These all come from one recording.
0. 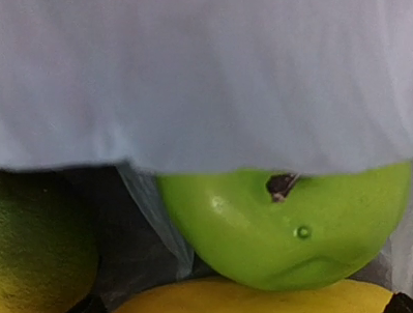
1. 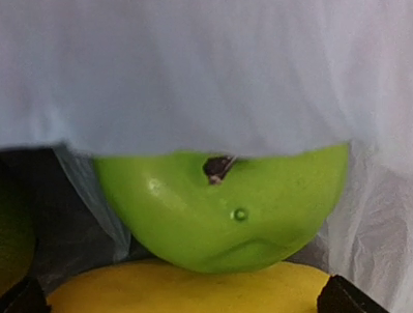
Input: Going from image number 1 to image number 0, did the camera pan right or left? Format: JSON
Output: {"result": "left"}
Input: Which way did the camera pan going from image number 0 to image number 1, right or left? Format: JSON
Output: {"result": "right"}
